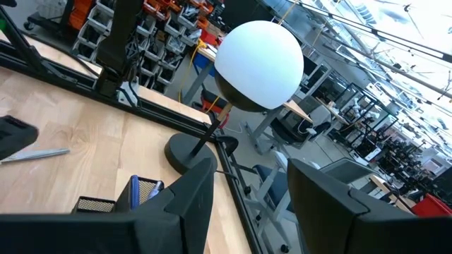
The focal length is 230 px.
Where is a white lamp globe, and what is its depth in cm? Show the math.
Location: (259, 65)
Edge pixels: (254, 21), (263, 110)
Apparent span = sqrt((263 - 254)^2 + (110 - 21)^2) = 89 px
Physical span ≈ 18.1 cm
Distance from the camera = focal length * physical span / apparent span = 230 * 18.1 / 89 = 46.8 cm
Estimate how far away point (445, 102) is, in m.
4.598
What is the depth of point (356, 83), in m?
5.485
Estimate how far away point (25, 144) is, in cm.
23.9
